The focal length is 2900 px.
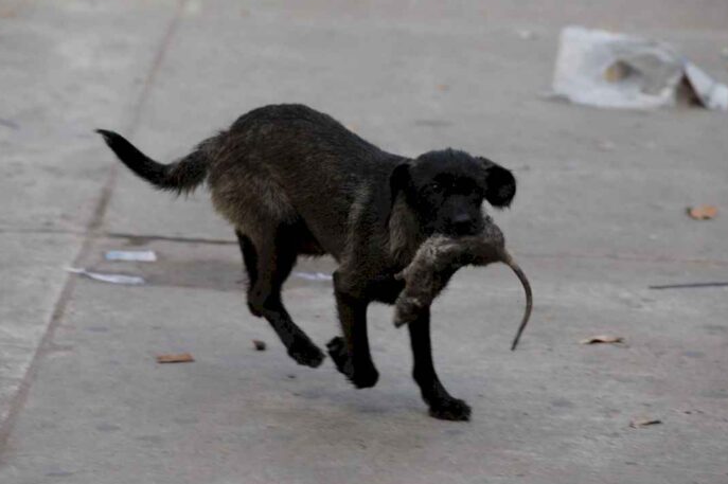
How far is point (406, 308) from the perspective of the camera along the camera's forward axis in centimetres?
956

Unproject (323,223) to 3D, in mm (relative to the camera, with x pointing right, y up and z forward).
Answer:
(-150, 67, 10836)

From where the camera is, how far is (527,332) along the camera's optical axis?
12.3 meters

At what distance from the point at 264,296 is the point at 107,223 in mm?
3209

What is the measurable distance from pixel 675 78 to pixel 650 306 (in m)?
5.94

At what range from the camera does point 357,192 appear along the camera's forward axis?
1055cm

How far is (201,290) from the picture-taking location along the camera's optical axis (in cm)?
1294

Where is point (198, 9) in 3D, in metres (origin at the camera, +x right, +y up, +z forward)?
(-1.23, 1.73, 21.58)

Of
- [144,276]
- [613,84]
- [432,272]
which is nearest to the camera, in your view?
[432,272]

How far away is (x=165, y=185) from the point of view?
473 inches

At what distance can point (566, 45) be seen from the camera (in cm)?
1918

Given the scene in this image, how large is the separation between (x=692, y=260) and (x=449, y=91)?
4834 millimetres

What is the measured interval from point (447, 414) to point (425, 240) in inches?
38.5

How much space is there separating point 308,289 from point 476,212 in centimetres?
376

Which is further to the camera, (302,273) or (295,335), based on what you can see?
(302,273)

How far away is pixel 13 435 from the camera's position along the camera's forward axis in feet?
31.8

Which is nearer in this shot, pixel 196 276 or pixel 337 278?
pixel 337 278

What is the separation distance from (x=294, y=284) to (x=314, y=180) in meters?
2.46

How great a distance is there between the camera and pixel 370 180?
34.5 feet

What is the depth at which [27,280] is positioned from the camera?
12.8 meters

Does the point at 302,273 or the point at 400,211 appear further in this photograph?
the point at 302,273

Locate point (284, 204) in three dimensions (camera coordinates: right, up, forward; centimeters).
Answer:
(-31, 14, 1117)

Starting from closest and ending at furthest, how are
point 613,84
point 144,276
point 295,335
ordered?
1. point 295,335
2. point 144,276
3. point 613,84
